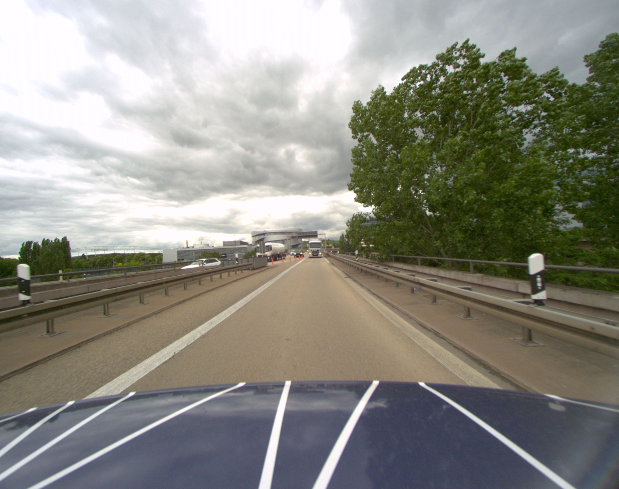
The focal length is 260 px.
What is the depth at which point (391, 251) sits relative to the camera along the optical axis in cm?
1405

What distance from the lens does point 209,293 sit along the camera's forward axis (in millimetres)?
9656

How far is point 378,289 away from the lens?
9.85 metres

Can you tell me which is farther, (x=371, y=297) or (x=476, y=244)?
(x=476, y=244)

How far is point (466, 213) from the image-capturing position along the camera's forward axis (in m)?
10.5

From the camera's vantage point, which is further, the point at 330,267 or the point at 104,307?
the point at 330,267

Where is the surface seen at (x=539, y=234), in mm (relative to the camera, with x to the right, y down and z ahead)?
(8796, -369, 10837)

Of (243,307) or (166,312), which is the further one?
(243,307)

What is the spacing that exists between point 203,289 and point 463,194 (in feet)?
36.0

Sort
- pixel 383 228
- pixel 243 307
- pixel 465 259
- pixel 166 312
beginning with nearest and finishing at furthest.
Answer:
1. pixel 166 312
2. pixel 243 307
3. pixel 465 259
4. pixel 383 228

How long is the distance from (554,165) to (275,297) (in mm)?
12316

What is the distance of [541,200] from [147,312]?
12.6 meters

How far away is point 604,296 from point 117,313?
864 inches

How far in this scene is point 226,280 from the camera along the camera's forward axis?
1385cm

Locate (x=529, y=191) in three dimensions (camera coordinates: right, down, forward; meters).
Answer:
(7.39, -1.79, 9.52)

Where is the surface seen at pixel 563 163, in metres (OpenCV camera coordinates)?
(10.03, -3.17, 11.32)

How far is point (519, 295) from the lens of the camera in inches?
200

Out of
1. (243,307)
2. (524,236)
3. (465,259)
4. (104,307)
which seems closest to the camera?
(104,307)

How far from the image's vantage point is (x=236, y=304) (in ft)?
25.5

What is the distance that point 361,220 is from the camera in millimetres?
14964

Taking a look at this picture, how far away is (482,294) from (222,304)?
6925 mm

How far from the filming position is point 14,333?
11.2ft

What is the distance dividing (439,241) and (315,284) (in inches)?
226
